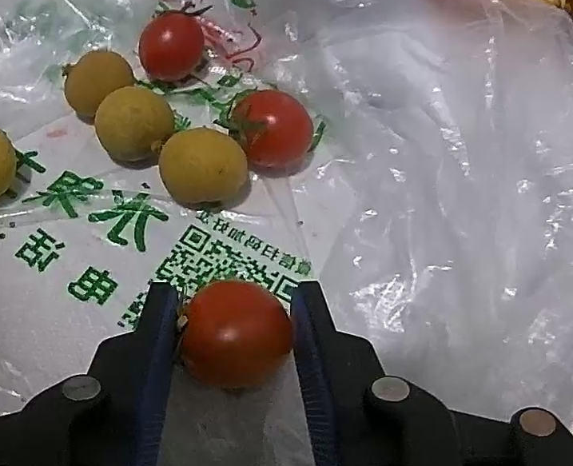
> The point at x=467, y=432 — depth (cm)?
7.5
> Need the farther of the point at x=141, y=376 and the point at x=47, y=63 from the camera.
point at x=47, y=63
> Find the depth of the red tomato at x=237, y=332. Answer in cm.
11.0
